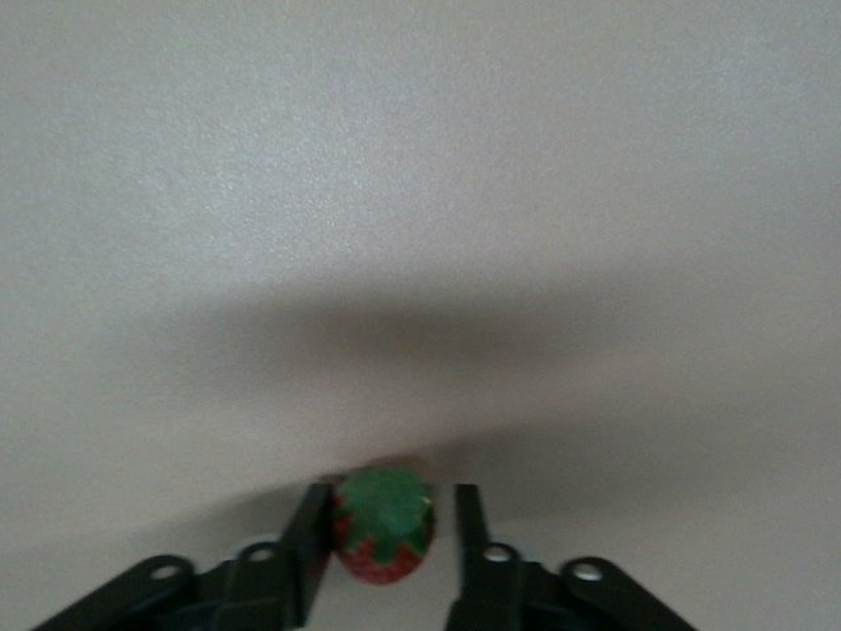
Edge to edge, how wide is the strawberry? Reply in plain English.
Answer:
The real width of the strawberry is roughly 2.8 centimetres.
